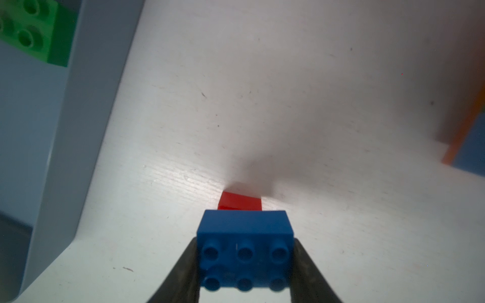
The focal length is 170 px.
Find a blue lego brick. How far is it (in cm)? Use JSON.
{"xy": [245, 240], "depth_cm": 7.8}
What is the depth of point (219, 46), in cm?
11.0
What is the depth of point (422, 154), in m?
0.122
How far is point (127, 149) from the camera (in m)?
0.128
